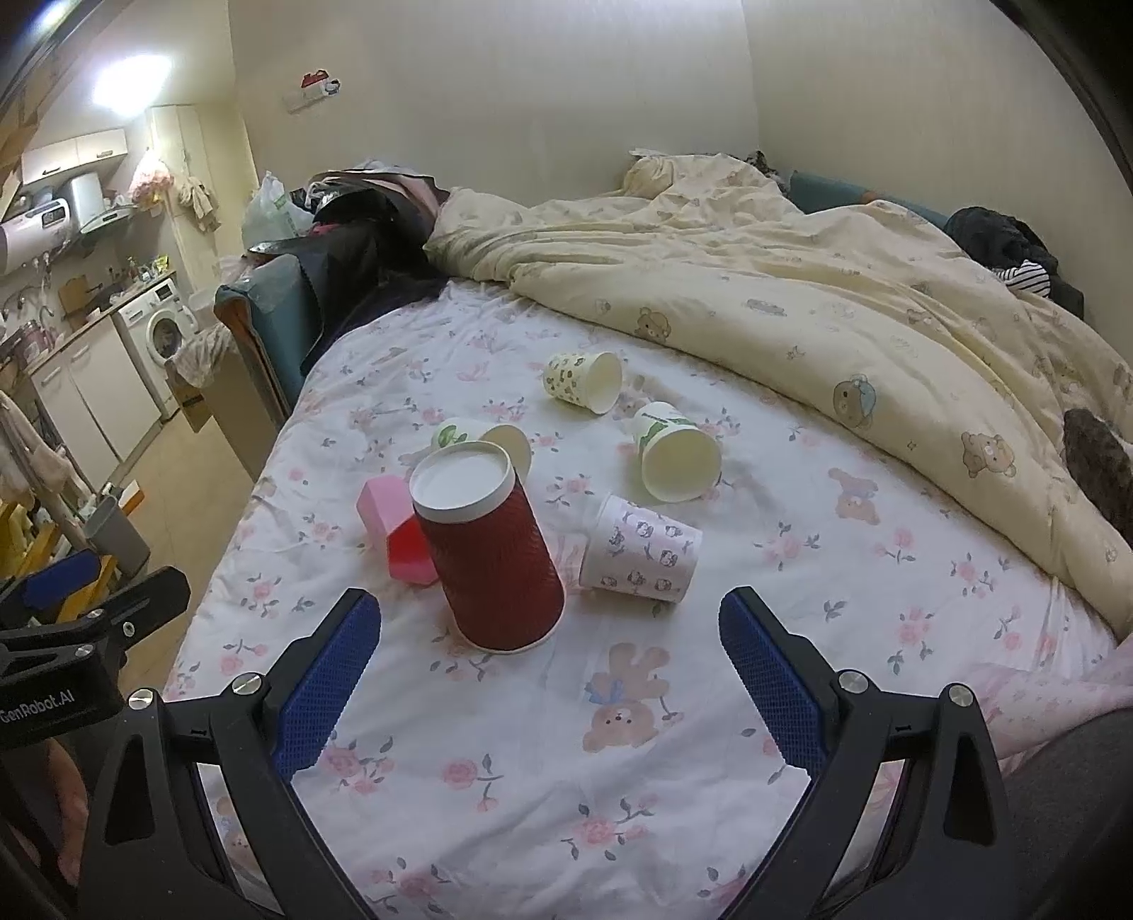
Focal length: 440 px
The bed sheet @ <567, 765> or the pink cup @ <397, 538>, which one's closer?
the bed sheet

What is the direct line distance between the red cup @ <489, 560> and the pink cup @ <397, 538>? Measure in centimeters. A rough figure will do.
10 centimeters

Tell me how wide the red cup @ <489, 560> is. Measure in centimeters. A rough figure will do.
7 centimeters

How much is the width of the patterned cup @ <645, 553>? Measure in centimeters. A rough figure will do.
7 centimeters

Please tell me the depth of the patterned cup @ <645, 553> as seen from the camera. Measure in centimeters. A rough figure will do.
27 centimeters

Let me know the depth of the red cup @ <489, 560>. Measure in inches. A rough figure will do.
9 inches

